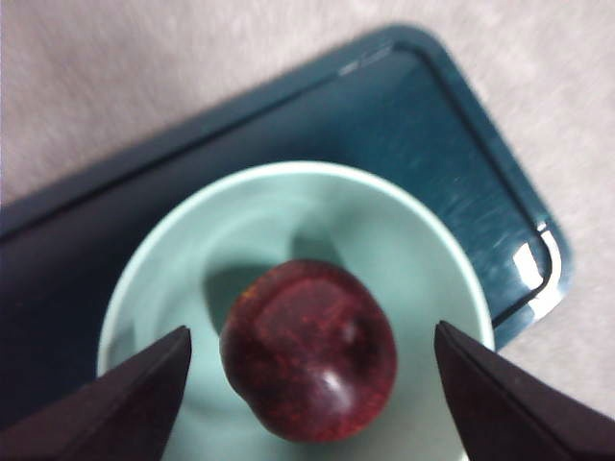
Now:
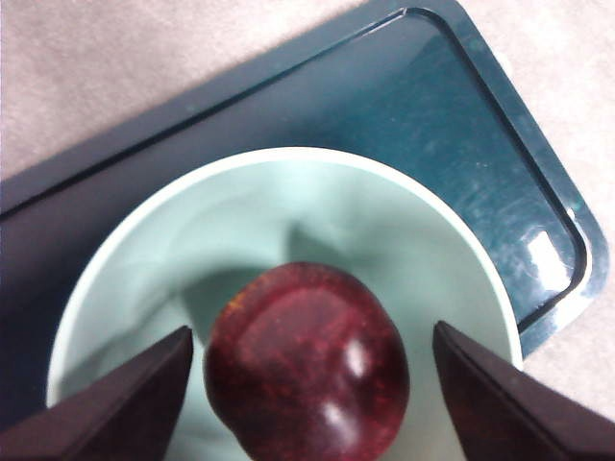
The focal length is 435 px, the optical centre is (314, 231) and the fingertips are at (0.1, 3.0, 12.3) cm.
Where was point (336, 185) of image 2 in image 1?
[333, 194]
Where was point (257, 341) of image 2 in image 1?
[270, 321]
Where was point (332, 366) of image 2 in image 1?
[333, 341]
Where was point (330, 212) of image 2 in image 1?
[328, 216]
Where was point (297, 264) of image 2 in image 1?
[300, 261]
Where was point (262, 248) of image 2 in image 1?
[267, 249]
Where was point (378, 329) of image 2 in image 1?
[370, 313]
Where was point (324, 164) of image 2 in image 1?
[321, 176]
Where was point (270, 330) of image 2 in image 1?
[281, 313]
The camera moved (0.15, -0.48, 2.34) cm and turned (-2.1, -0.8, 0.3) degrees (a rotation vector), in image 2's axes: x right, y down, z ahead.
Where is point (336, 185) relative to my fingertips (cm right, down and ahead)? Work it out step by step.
Same point in image 1: (333, 194)
Lens distortion: small
With the camera's turn undone = (333, 194) rotated by (2.1, 0.8, -0.3) degrees = (339, 178)
Parallax in y = 178 - 185 = -7 px, too small to triangulate
Estimated depth ~ 13.3 cm
Right of the camera = (x - centre x) * depth / focal length = (336 - 314) * 13.3 / 435 = 0.7 cm
Down from the camera = (y - centre y) * depth / focal length = (185 - 231) * 13.3 / 435 = -1.4 cm
Offset = (right, down, depth) - fingertips = (0.7, -1.4, 13.3) - (0.1, 3.0, 12.3) = (0.6, -4.4, 1.0) cm
Between the fingers? no
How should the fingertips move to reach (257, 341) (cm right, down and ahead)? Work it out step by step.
Same point in image 1: (270, 321)
Lens distortion: small
With the camera's turn undone = (270, 321) rotated by (2.1, 0.8, -0.3) degrees = (277, 305)
Parallax in y = 305 - 341 = -36 px
Pixels from centre = 305 - 231 = 74 px
Depth = (focal length * move down - pixels from centre * move ahead) / parallax = (435 * (-0.48) - 74 * 2.34) / (-36) = (-208.8 - 173.16) / (-36) = -381.96 / (-36) = 10.6 cm
Right of the camera = (x - centre x) * depth / focal length = (257 - 314) * 10.6 / 435 = -1.4 cm
Down from the camera = (y - centre y) * depth / focal length = (341 - 231) * 10.6 / 435 = 2.7 cm
Offset = (right, down, depth) - fingertips = (-1.4, 2.7, 10.6) - (0.1, 3.0, 12.3) = (-1.5, -0.3, -1.7) cm
Between the fingers? yes
